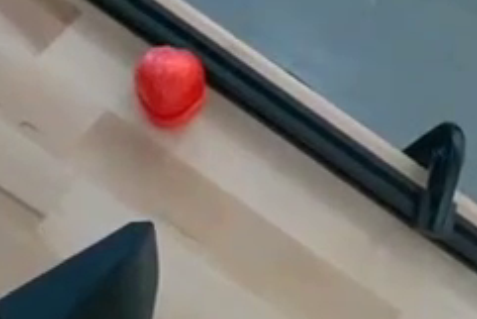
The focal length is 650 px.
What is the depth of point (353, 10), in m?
1.54
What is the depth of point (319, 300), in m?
0.39
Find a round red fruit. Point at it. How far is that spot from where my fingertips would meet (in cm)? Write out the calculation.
Where the fingertips would meet: pixel (356, 249), depth ≈ 10.9 cm
Round red fruit: pixel (167, 84), depth ≈ 37.9 cm
Ahead = object depth − fingertip depth = 37.9 − 10.9 = 27.0 cm
Right of the fingertips ≈ -8.5 cm
Down from the fingertips ≈ -5.1 cm
Total distance = √(ahead² + right² + down²) = √(27.0² + (-8.5)² + (-5.1)²) = 28.8 cm
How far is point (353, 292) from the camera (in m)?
0.40
